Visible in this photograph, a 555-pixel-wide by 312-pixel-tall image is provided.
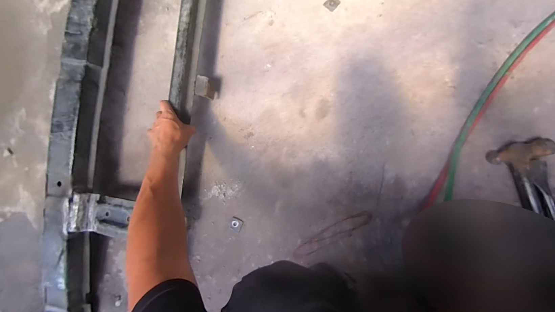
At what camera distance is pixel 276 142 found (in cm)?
64.5

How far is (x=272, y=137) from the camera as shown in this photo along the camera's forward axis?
646 millimetres

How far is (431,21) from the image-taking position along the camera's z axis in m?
0.60

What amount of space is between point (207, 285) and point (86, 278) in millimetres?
322

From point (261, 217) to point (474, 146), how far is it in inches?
21.77

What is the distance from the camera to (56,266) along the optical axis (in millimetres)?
599

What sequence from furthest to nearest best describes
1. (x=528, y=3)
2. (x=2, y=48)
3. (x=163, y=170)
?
(x=2, y=48)
(x=528, y=3)
(x=163, y=170)

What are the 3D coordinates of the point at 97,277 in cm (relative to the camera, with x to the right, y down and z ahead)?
(-49.5, 33.5, 66.2)

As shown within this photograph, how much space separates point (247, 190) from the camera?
0.64 meters

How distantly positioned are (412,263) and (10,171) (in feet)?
3.79

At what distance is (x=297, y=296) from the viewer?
25.4 centimetres

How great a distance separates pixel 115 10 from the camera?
645 mm

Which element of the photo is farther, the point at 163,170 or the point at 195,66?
the point at 195,66

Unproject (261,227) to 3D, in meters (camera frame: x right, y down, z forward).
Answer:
(-0.042, 0.190, 0.638)

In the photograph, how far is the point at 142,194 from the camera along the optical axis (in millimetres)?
390

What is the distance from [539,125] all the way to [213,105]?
80.2cm

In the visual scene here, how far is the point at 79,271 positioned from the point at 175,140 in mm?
464

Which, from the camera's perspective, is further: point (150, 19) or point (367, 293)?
point (150, 19)

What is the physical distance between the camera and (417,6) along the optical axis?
611 millimetres

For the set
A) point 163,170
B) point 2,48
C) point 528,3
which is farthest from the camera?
point 2,48

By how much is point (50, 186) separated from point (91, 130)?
162 millimetres

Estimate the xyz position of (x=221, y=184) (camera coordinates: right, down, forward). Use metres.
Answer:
(-0.152, 0.077, 0.650)
